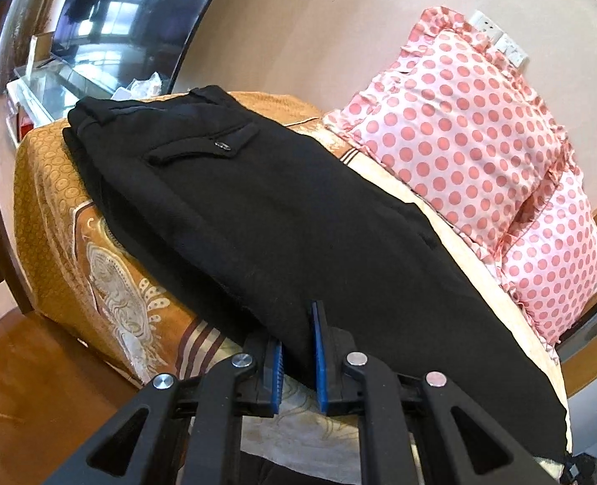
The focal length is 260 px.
depth reading for pixel x=123, y=98:
447 millimeters
depth reading for pixel x=383, y=158:
482 millimeters
depth reading for pixel x=250, y=59:
587 millimeters
depth reading for pixel x=321, y=160:
236 millimeters
depth reading for pixel x=406, y=242:
225 millimeters
depth reading for pixel x=513, y=200:
428 millimeters
